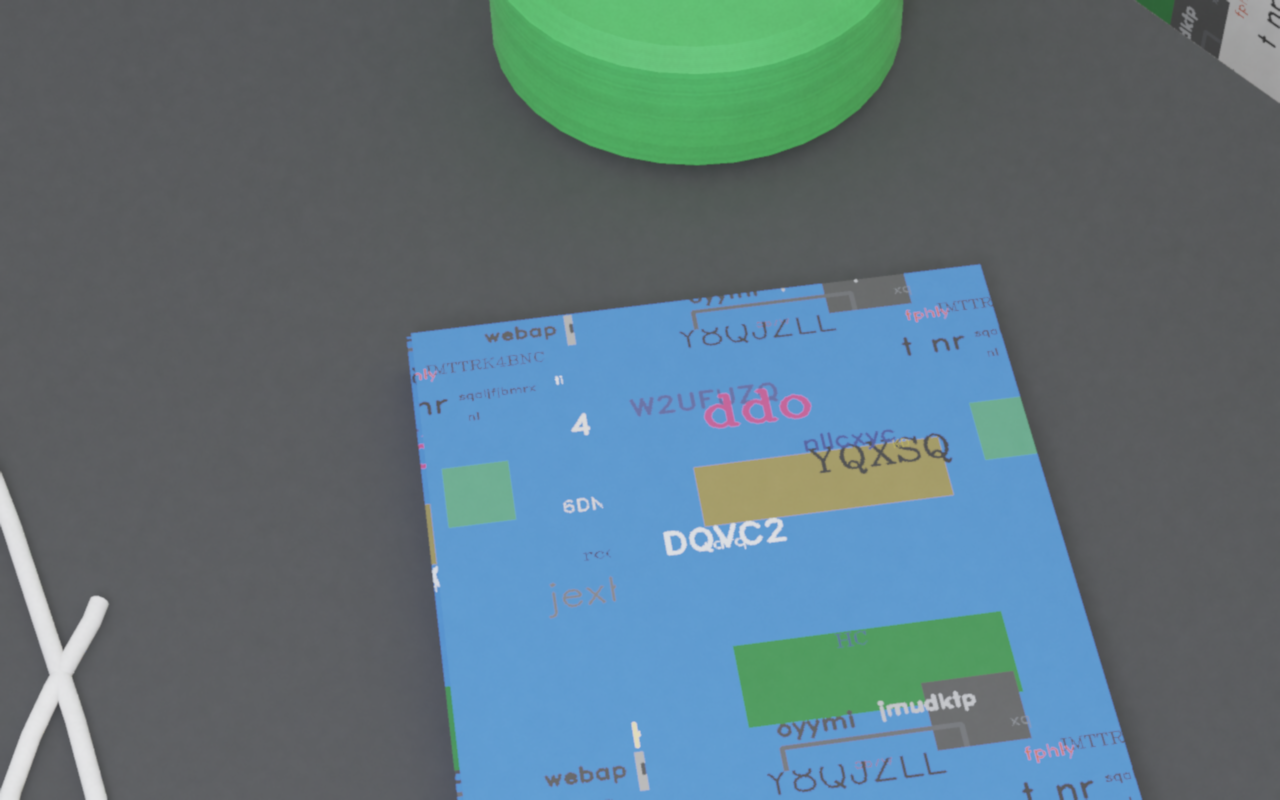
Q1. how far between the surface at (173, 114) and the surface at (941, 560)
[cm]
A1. Close to 20.9 cm.

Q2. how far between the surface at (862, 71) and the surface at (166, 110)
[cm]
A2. Close to 15.6 cm.

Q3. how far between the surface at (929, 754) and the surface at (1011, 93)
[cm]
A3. Close to 18.1 cm.

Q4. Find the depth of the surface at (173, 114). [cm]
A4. The surface at (173, 114) sits about 58.3 cm away.

